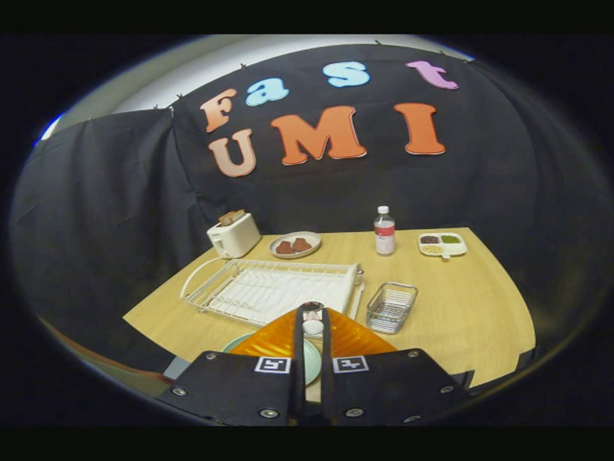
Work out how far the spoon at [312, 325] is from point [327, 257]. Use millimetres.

542 millimetres.

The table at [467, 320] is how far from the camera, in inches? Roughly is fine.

11 inches.

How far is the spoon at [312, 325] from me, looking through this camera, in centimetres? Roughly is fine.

12 centimetres.

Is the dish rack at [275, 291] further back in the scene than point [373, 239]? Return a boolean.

False

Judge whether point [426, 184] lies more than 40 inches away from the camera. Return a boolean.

False

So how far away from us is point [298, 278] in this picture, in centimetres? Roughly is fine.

56 centimetres.

